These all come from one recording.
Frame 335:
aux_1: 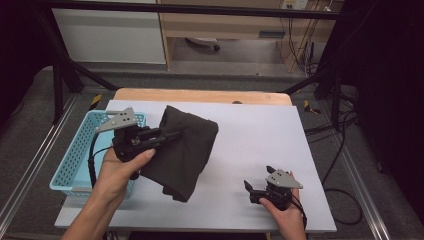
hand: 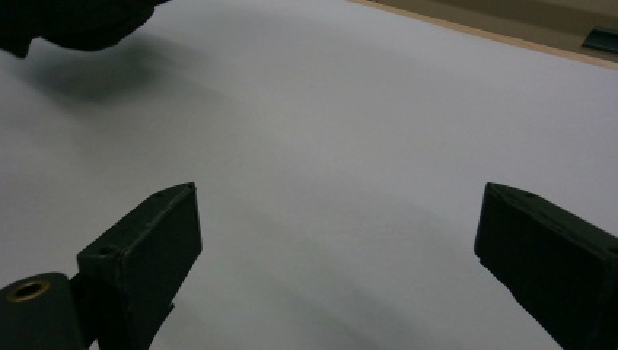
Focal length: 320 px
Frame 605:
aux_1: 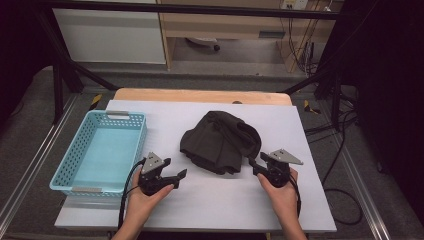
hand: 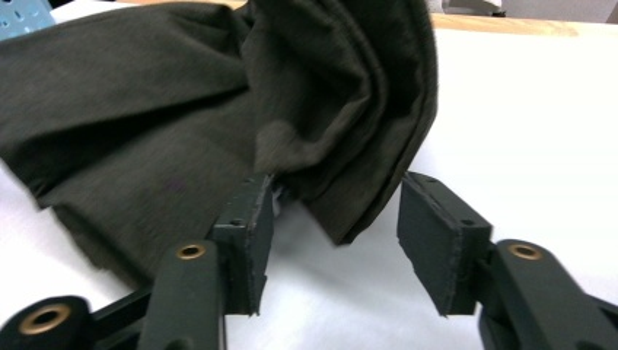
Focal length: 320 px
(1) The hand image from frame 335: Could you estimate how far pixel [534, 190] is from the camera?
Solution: Roughly 18.5 cm
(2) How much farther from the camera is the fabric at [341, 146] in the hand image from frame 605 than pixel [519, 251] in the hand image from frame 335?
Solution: 3.5 cm
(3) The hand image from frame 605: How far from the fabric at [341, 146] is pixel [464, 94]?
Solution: Roughly 17.9 cm
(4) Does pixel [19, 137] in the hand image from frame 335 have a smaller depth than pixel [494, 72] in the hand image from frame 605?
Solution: Yes
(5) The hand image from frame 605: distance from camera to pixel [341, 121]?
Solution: Roughly 10.7 cm
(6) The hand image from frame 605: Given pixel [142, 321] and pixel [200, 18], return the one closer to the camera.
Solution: Pixel [142, 321]
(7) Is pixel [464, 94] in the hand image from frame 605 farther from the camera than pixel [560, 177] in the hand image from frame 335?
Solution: Yes
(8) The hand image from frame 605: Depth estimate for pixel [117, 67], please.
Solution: Roughly 20.3 cm
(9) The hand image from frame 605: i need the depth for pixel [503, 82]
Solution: Roughly 25.0 cm
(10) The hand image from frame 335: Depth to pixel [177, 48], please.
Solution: Roughly 28.9 cm
